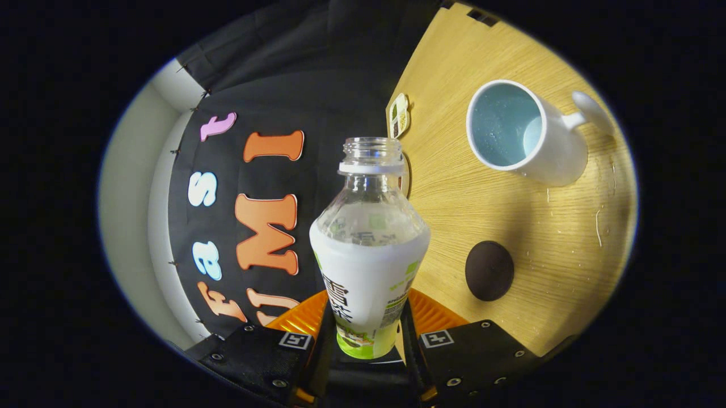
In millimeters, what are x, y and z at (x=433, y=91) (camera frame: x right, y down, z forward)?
(181, -384, 392)

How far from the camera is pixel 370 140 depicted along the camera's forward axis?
7.9cm

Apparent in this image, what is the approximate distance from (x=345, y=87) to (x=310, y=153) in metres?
0.49

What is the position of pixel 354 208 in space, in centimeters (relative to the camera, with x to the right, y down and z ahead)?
(-0.6, -0.1, 8.3)

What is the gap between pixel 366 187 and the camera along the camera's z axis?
0.08m

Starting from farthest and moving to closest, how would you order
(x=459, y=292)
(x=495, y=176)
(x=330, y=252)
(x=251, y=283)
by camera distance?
(x=251, y=283)
(x=459, y=292)
(x=495, y=176)
(x=330, y=252)

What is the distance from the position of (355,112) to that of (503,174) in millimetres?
773

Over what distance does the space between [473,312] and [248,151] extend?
1.05m

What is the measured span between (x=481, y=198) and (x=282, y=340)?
1.154 feet

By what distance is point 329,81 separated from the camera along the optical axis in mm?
778

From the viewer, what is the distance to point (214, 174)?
680mm

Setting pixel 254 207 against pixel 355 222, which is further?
pixel 254 207

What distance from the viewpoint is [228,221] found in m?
0.67

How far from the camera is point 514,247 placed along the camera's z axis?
21.2 cm

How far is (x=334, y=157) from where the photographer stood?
75.2cm

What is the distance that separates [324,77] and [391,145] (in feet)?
3.69

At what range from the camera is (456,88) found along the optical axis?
305 millimetres

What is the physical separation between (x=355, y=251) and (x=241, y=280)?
2.947 feet

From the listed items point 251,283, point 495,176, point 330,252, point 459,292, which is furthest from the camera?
point 251,283

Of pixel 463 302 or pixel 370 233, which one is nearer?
pixel 370 233

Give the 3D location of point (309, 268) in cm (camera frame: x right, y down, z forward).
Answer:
(-23.7, 26.7, 70.1)

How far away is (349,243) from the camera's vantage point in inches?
2.93
